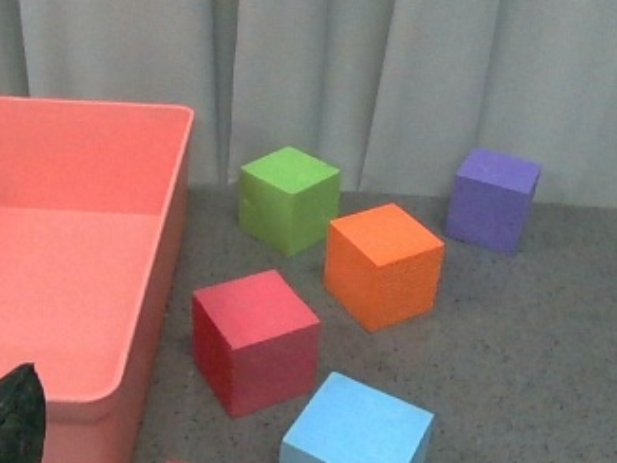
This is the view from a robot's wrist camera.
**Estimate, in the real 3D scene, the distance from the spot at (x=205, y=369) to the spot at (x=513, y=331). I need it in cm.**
23.2

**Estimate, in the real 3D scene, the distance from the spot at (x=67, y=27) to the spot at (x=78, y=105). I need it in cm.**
8.6

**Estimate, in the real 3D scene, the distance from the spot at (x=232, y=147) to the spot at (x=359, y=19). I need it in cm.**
16.0

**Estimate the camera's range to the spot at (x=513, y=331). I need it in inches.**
22.3

